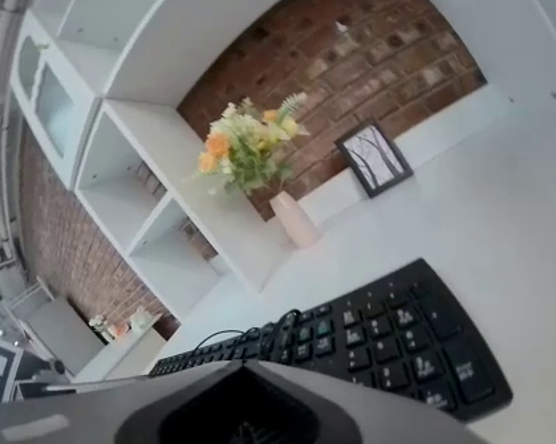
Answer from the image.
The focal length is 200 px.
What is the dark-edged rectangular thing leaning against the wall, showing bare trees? A framed picture
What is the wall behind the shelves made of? It is made of brick.
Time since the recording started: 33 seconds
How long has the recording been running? 33 seconds
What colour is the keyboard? The keyboard is black.
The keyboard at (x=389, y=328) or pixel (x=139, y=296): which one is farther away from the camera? pixel (x=139, y=296)
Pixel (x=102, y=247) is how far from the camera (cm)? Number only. 87.4
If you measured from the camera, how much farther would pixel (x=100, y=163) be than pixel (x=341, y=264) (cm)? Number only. 11.1
